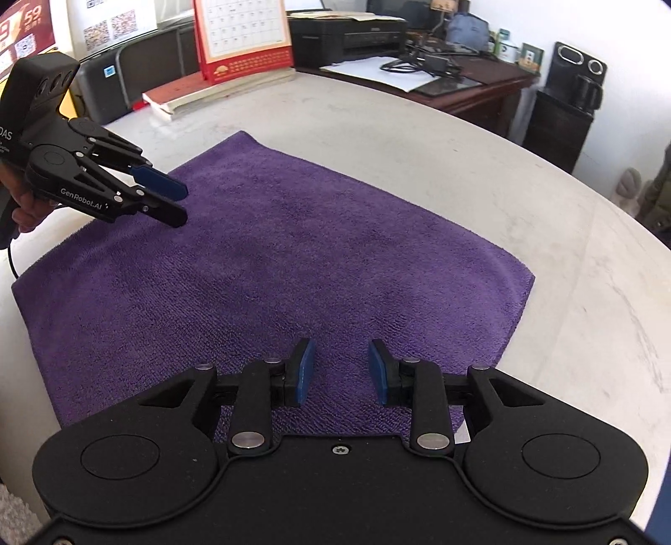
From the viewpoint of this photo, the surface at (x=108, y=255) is 21 cm away.
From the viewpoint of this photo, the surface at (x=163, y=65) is 47 cm away.
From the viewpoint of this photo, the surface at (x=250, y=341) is 17 cm away.
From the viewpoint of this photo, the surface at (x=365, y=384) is 15 cm away.
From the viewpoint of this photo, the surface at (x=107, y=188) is 16 cm away.
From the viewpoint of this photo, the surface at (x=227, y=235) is 23 cm away.
